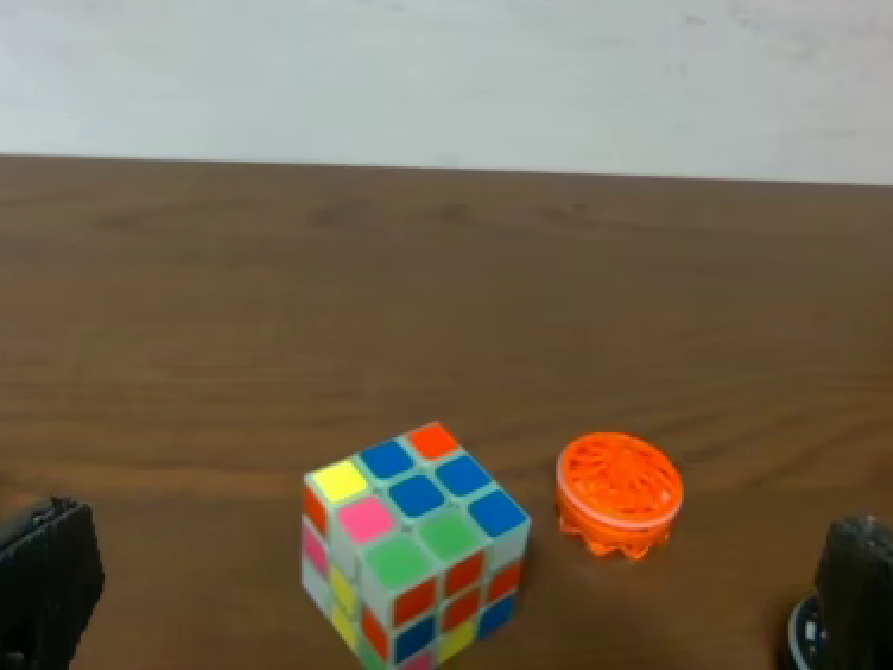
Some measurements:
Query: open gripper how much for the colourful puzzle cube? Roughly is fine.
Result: Edge to edge, the colourful puzzle cube spans 76 mm.
